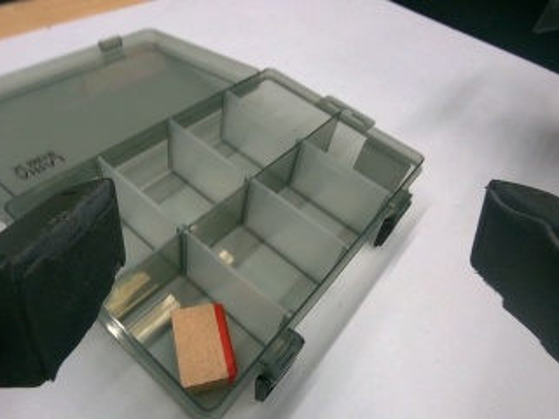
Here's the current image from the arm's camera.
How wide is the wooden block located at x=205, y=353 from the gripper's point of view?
2.3 cm
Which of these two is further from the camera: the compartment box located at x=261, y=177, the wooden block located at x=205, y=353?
the compartment box
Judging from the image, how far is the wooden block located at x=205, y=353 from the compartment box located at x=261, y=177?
9.7 cm
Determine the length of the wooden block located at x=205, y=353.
3.7 cm
